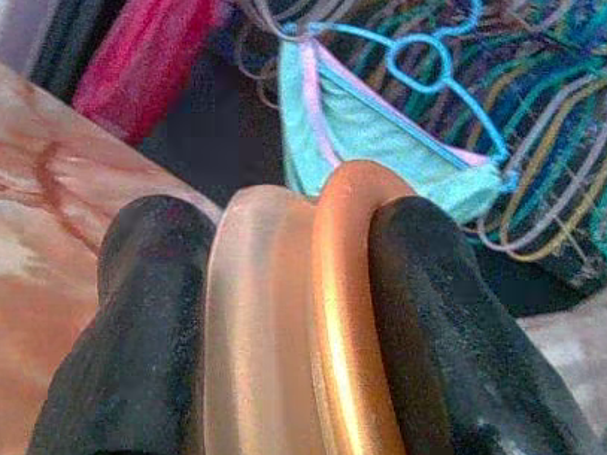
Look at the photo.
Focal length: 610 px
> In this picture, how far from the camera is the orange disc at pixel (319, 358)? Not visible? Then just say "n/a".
approx. 7.4 cm
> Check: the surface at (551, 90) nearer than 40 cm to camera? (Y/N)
N
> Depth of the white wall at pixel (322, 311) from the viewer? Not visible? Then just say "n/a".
n/a
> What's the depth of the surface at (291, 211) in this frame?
approx. 10.0 cm
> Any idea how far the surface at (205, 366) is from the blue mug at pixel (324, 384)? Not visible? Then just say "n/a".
n/a
